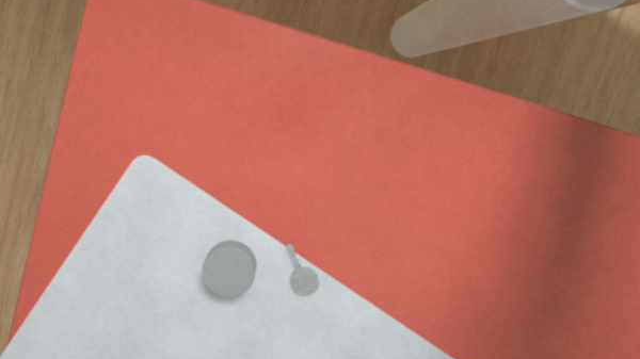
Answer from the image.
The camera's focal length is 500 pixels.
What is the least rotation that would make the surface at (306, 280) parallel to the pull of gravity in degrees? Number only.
90
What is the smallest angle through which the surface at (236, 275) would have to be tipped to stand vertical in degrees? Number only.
90
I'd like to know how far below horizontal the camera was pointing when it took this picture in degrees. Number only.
79
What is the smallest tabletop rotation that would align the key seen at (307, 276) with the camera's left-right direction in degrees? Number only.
59
